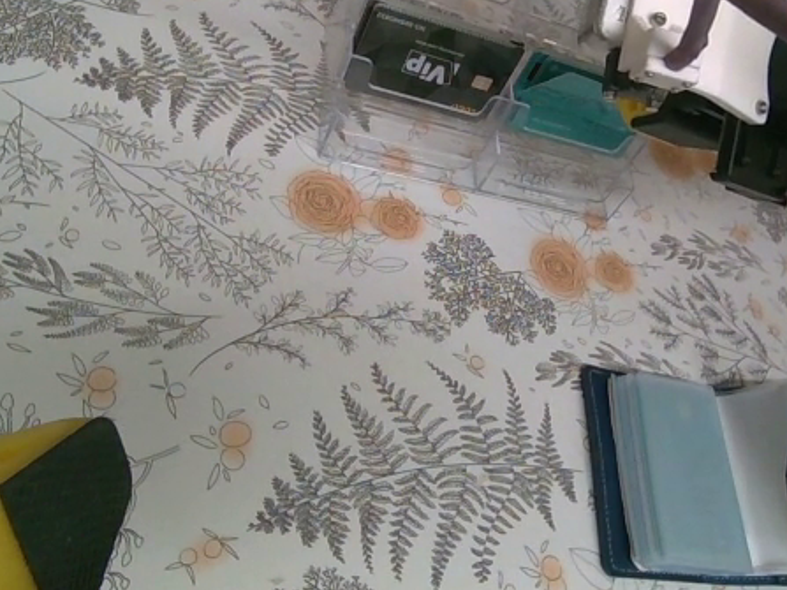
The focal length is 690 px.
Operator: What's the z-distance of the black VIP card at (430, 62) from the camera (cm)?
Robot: 38.2 centimetres
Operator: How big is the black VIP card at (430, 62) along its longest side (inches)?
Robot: 3.6 inches
